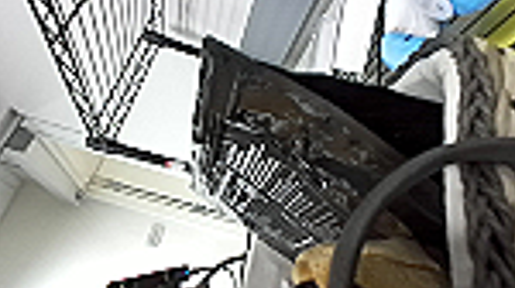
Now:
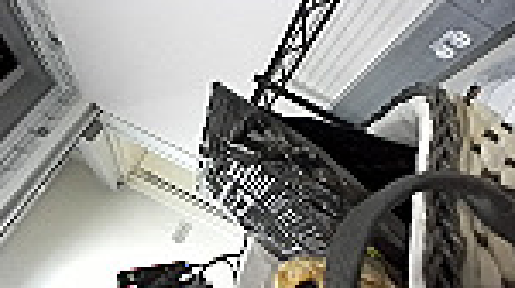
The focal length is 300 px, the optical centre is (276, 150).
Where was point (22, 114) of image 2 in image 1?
out of view
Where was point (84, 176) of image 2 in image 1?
[38, 196]
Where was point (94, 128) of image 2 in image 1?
[22, 138]
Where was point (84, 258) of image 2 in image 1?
[55, 281]
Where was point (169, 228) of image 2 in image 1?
[143, 232]
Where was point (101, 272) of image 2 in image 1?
out of view
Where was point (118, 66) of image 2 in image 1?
[26, 60]
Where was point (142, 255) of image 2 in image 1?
[119, 264]
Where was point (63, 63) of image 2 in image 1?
out of view
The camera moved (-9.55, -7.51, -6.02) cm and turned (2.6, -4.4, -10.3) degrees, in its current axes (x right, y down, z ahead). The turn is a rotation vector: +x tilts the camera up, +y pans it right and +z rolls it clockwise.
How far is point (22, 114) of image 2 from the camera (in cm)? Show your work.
Same point in image 1: out of view, so can't triangulate
Estimated depth ≈ 130.7 cm
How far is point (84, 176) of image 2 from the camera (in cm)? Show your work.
Same point in image 1: (38, 196)
Lens distortion: small
Without the rotation = (38, 196) rotated by (-2.6, 4.4, 10.3) degrees = (67, 168)
Parallax in x = 67 - 84 = -17 px
Pixels from centre = 67 - 276 = -209 px
Depth = (focal length * move right - pixels from centre * move ahead) / parallax = (300 * (-9.55) - (-209) * (-6.02)) / (-17) = (-2865 - 1258.18) / (-17) = -4123.18 / (-17) = 242.5 cm
